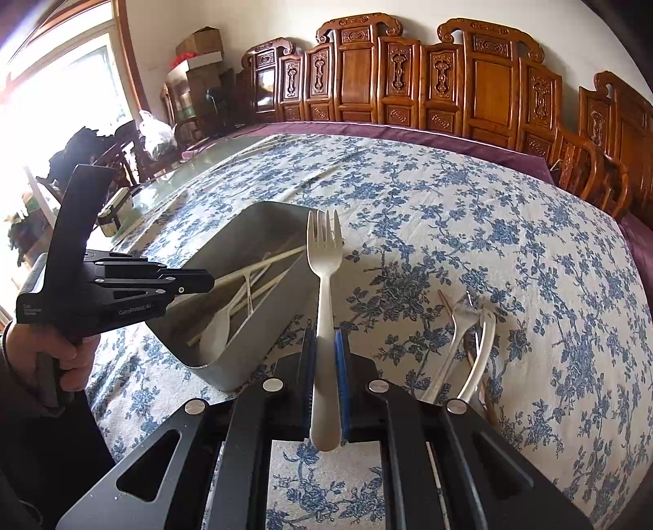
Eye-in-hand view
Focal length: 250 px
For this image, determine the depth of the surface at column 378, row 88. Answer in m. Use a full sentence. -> Relative to the camera, the surface at column 378, row 88 sits at a depth of 1.003 m.
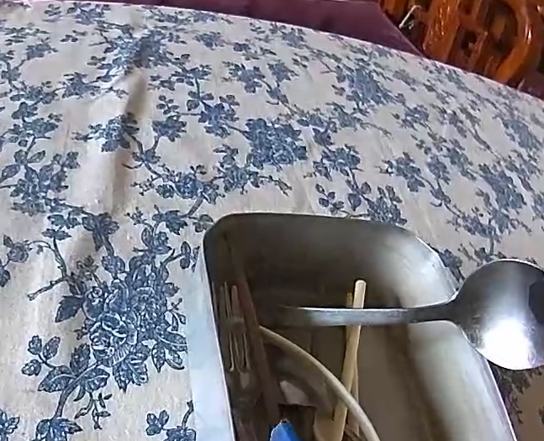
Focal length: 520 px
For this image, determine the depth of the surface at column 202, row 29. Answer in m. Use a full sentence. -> Relative to the camera, the surface at column 202, row 29 sits at a depth of 0.541 m.
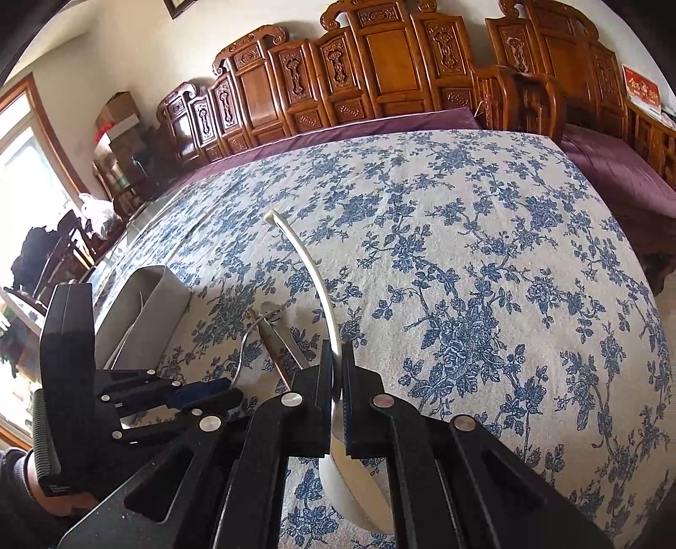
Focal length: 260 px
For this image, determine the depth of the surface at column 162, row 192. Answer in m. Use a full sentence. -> Relative to the camera, the surface at column 162, row 192 sits at a depth of 1.455 m.
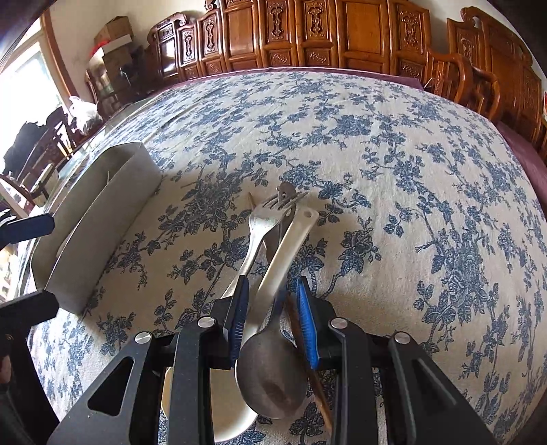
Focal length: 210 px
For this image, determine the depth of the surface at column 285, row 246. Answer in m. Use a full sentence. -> Relative to the camera, the surface at column 285, row 246 sits at a depth of 0.124 m.
